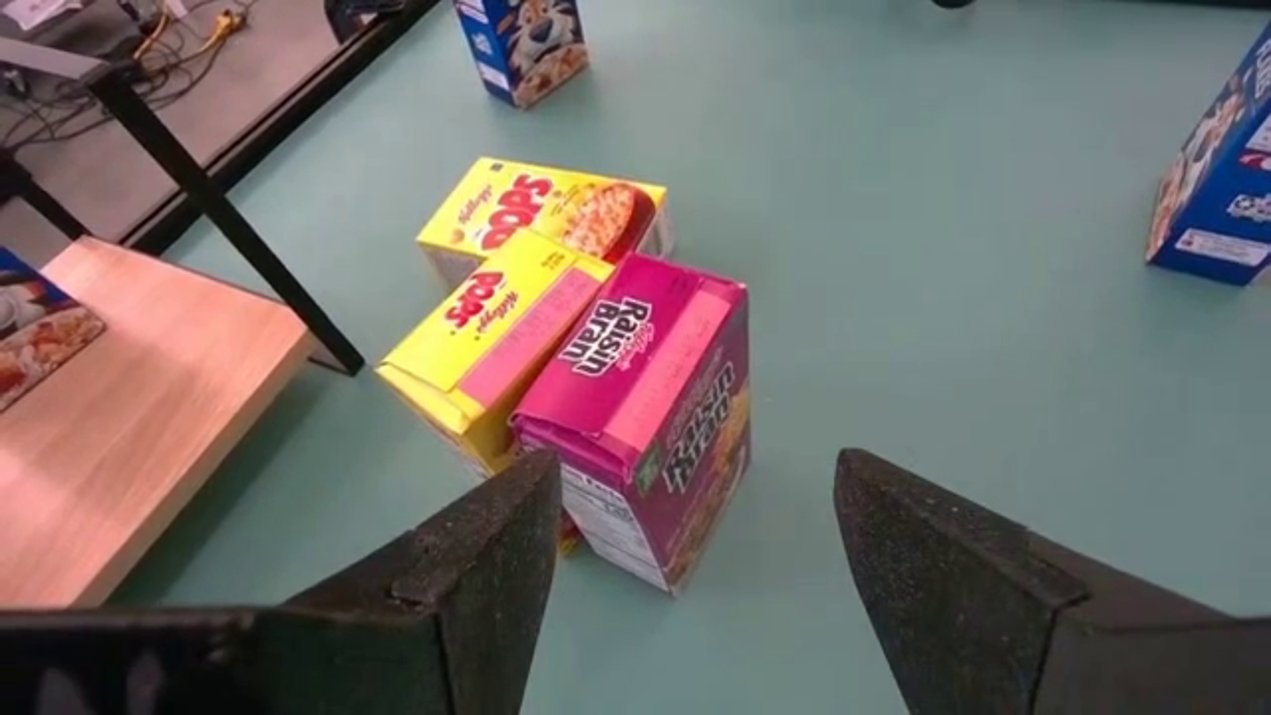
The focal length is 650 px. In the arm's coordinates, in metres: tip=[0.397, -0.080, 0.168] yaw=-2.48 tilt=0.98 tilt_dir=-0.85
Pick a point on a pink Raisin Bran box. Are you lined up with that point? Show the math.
Pink Raisin Bran box: at (642, 422)
Where the gripper would land if lowered vertically: (707, 674)
Gap right in the picture: about -0.014 m
Gap up in the picture: about 0.041 m
Picture right, in the arm's axes = (cos(yaw), sin(yaw)) = (cos(-2.48), sin(-2.48)) = (-0.789, -0.614)
Picture up, in the arm's axes = (-sin(yaw), cos(yaw)) = (0.614, -0.789)
Move = gap right * picture right + gap up * picture up = -0.014 * (-0.789, -0.614) + 0.041 * (0.614, -0.789) = (0.036, -0.024) m
Target = tip + move = (0.397, -0.080) + (0.036, -0.024) = (0.433, -0.104) m
Length of the move = sqrt(0.036^2 + (-0.024)^2) = 0.043 m
Lined up (within 0.02 m)? 0.043 >= 0.02, so no
